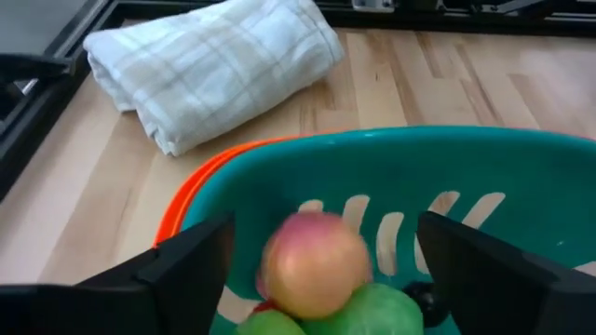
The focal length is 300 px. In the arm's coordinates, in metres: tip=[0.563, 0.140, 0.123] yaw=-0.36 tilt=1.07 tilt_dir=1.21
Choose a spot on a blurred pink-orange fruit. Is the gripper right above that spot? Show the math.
Blurred pink-orange fruit: pixel (312, 263)
Where the gripper would land: (323, 265)
Offset right in the image ~ -0.006 m
Offset up in the image ~ 0.001 m
Image right, in the arm's axes = (cos(yaw), sin(yaw)) = (cos(-0.36), sin(-0.36)) = (0.936, -0.352)
Image up, in the arm's axes = (-sin(yaw), cos(yaw)) = (0.352, 0.936)
Move = offset right * image right + offset up * image up = -0.006 * (0.936, -0.352) + 0.001 * (0.352, 0.936) = (-0.005, 0.003) m
Target = tip + move = (0.563, 0.140) + (-0.005, 0.003) = (0.558, 0.143) m
Length of the move = sqrt((-0.005)**2 + 0.003**2) = 0.006 m
Lined up (within 0.02 m)? 0.006 < 0.02, so yes
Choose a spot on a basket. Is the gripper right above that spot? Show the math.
Basket: pixel (484, 186)
Where the gripper would land: (323, 265)
Offset right in the image ~ 0.091 m
Offset up in the image ~ 0.045 m
Image right, in the arm's axes = (cos(yaw), sin(yaw)) = (cos(-0.36), sin(-0.36)) = (0.936, -0.352)
Image up, in the arm's axes = (-sin(yaw), cos(yaw)) = (0.352, 0.936)
Move = offset right * image right + offset up * image up = 0.091 * (0.936, -0.352) + 0.045 * (0.352, 0.936) = (0.101, 0.010) m
Target = tip + move = (0.563, 0.140) + (0.101, 0.010) = (0.664, 0.150) m
Length of the move = sqrt(0.101**2 + 0.010**2) = 0.101 m
Lined up (within 0.02 m)? 0.101 >= 0.02, so no
